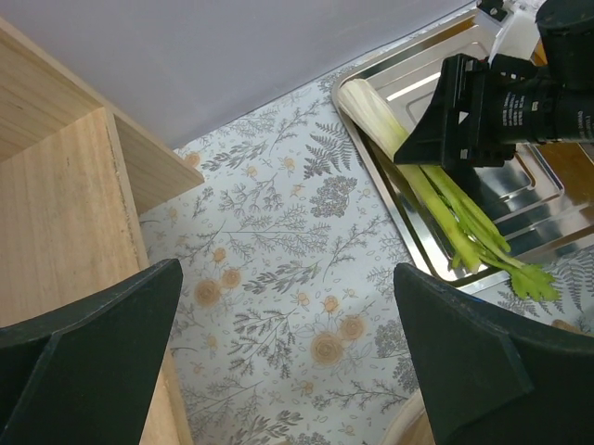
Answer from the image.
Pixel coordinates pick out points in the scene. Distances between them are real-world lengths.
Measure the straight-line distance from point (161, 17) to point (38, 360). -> Just about 43.6 centimeters.
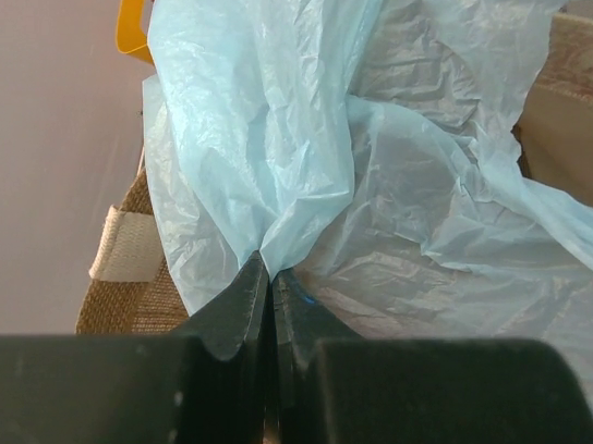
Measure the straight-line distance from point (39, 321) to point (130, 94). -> Just about 37.7 centimeters.
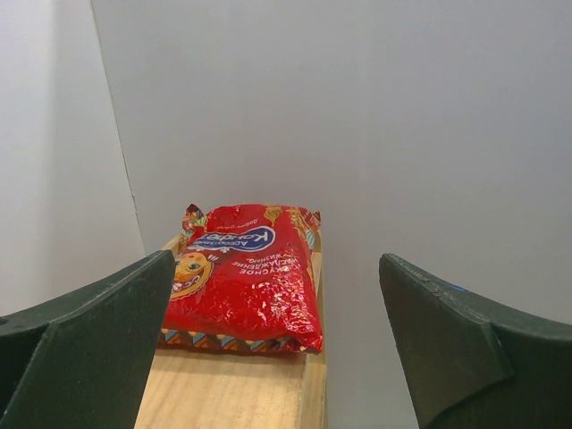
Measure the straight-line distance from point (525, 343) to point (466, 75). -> Just about 51.0 centimeters.
